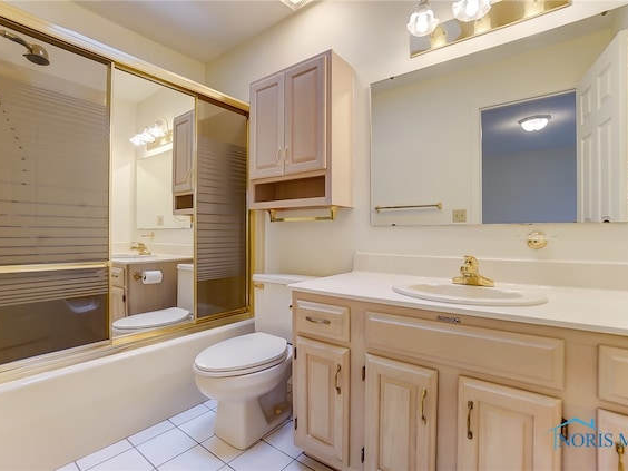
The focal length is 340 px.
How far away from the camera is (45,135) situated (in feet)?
5.14

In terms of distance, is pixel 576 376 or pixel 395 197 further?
pixel 395 197

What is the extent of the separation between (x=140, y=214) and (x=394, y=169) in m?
1.79

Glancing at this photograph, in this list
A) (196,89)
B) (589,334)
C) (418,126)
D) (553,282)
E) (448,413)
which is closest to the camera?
(589,334)

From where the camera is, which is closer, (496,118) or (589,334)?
(589,334)

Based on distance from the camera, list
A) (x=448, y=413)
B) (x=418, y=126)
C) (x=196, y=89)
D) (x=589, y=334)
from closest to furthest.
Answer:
(x=589, y=334)
(x=448, y=413)
(x=418, y=126)
(x=196, y=89)

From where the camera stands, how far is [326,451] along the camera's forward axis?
1.40 meters

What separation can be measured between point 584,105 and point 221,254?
84.3 inches

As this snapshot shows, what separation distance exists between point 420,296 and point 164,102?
2062mm

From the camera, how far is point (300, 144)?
6.12ft

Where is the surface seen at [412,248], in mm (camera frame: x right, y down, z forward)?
(519, 70, 1764)

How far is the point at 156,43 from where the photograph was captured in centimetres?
254

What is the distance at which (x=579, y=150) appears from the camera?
137 centimetres

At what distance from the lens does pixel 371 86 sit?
6.19ft

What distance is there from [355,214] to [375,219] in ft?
0.45

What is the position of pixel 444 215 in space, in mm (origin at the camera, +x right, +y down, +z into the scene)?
(652, -100, 1666)

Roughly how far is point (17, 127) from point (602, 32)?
2482 millimetres

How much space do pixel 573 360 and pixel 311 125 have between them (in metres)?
1.49

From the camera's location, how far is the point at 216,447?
1.64 m

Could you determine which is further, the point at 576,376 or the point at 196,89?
the point at 196,89

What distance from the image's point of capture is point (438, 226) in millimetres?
1692

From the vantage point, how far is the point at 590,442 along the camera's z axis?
36.6 inches

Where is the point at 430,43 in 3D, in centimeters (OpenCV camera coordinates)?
(59, -97, 170)
